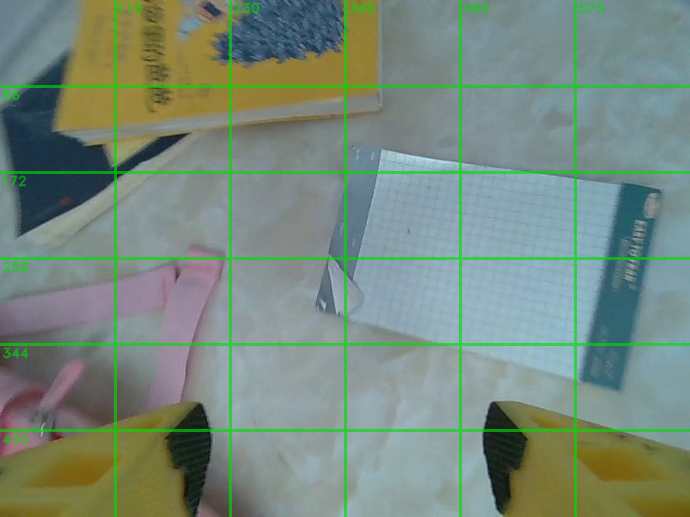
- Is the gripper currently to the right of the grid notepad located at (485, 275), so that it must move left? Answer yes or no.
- No
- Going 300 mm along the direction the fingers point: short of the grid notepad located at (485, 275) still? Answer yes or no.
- No
